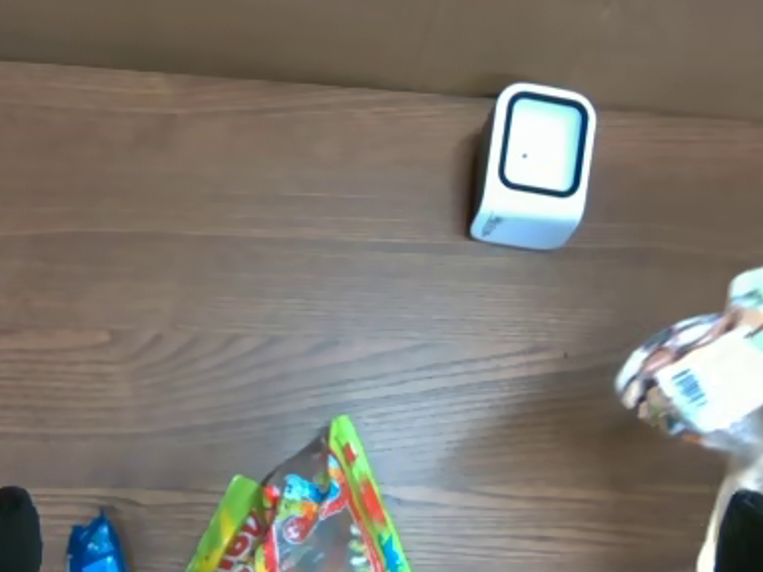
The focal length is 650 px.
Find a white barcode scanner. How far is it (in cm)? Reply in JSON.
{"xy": [542, 124], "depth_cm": 55.1}
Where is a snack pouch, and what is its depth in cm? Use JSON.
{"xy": [299, 555], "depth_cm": 44.5}
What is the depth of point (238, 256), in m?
0.56
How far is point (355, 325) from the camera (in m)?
0.56
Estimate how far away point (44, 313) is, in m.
0.52
